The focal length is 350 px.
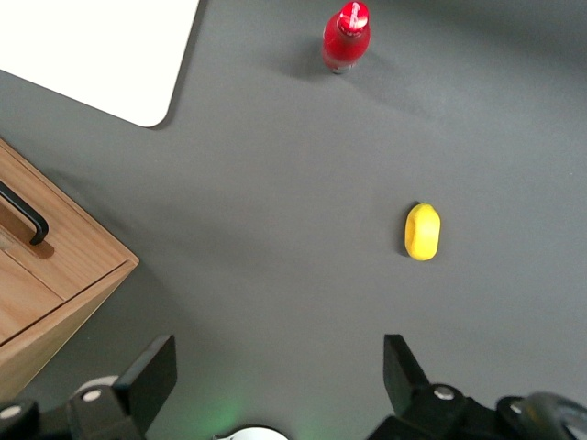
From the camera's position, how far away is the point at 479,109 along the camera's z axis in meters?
0.495

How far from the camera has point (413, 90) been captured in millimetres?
492

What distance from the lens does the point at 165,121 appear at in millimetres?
516

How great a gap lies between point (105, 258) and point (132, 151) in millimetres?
164

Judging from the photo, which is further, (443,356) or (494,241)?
(443,356)

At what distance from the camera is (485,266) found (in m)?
0.556

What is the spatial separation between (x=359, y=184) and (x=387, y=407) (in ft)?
1.345

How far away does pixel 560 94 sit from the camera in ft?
1.595

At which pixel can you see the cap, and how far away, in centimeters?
[353, 16], 31.3 centimeters

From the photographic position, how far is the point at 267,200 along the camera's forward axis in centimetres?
54.1

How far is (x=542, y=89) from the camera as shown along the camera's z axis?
1.592 feet

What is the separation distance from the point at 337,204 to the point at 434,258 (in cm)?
17.7

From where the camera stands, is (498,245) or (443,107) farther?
(498,245)

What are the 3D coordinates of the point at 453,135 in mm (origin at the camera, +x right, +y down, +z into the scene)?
(224, -123, 505)

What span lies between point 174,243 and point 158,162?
0.129m

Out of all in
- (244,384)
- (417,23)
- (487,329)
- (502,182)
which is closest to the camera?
(417,23)

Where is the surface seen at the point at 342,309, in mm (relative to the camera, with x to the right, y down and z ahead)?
(74, 147, 584)

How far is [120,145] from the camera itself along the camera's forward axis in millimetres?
528
